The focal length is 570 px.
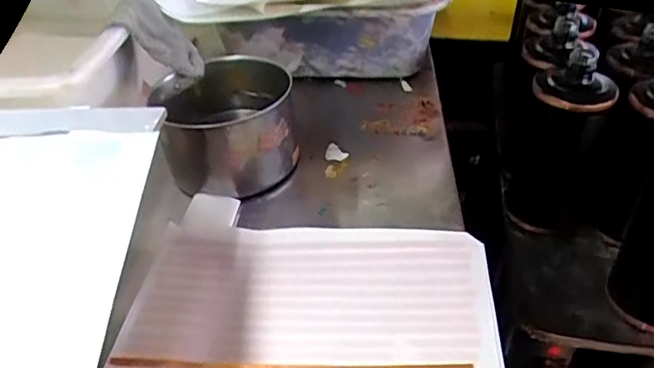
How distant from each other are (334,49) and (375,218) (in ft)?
1.066

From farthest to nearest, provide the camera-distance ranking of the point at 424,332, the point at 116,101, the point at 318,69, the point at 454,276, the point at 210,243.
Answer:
the point at 318,69
the point at 116,101
the point at 210,243
the point at 454,276
the point at 424,332

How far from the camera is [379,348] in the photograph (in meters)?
0.410

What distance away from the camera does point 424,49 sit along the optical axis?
29.34 inches

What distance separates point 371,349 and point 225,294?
13.0 cm

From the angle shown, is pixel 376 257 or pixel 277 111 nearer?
pixel 376 257

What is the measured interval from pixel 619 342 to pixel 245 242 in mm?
355

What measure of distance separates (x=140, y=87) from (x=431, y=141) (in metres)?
0.362

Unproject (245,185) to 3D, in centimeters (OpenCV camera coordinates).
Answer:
(-8.0, 0.1, 56.2)

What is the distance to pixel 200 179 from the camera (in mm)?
557

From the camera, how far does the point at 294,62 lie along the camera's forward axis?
0.750 m

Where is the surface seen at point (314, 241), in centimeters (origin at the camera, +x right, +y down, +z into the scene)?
(-1.1, 5.1, 50.2)

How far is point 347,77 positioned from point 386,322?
0.428 meters

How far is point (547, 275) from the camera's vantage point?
600mm

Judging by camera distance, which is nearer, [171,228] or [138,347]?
[138,347]

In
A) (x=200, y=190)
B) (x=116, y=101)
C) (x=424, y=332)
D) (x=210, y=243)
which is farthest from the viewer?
(x=116, y=101)

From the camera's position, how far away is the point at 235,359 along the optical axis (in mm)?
412

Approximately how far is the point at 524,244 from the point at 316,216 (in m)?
0.246

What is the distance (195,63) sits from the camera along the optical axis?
0.615m

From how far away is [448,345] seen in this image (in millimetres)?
404

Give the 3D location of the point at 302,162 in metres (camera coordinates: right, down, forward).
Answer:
(-0.026, -0.022, 0.606)

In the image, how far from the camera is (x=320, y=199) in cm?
56.1

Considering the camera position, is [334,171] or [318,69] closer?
[334,171]
